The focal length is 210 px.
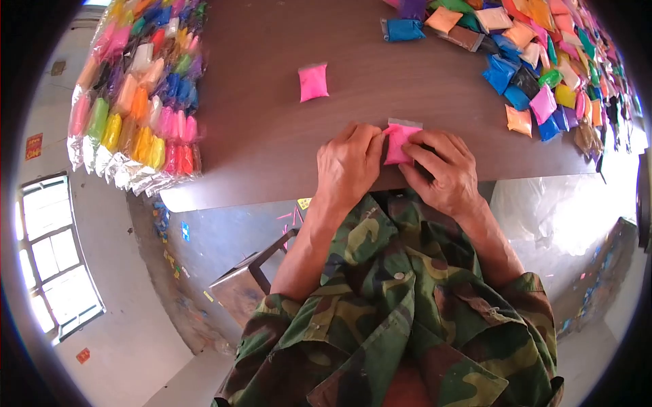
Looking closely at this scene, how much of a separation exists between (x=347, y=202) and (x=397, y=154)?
104 millimetres

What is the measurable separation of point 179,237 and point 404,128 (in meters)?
1.980

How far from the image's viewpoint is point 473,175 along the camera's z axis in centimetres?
24.2

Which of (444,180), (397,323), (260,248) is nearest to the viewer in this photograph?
(397,323)

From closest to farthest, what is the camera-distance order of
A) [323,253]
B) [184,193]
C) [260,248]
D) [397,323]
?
[397,323], [323,253], [184,193], [260,248]

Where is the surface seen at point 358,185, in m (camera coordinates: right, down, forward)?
(0.028, -0.019, 0.268)

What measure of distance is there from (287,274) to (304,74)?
1.083 feet

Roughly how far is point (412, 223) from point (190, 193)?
53.7 cm

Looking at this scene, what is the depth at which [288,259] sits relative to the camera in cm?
31.7

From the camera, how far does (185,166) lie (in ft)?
1.121

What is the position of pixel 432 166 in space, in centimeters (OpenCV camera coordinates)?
(12.3, -4.3, 24.5)

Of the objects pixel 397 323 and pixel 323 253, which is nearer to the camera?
pixel 397 323

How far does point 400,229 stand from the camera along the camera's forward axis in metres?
0.380

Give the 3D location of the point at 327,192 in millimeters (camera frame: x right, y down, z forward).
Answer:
(-12, -10, 280)

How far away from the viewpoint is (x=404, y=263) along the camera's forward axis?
11.29 inches

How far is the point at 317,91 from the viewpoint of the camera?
0.303 m

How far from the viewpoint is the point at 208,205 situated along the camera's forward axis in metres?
0.444

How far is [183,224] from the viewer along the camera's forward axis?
4.622 ft

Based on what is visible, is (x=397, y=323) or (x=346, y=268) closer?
(x=397, y=323)

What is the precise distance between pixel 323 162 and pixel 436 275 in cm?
23.4

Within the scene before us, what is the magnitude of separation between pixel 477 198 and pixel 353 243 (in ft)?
0.819

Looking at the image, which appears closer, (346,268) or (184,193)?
(346,268)

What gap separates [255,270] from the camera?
29.35 inches
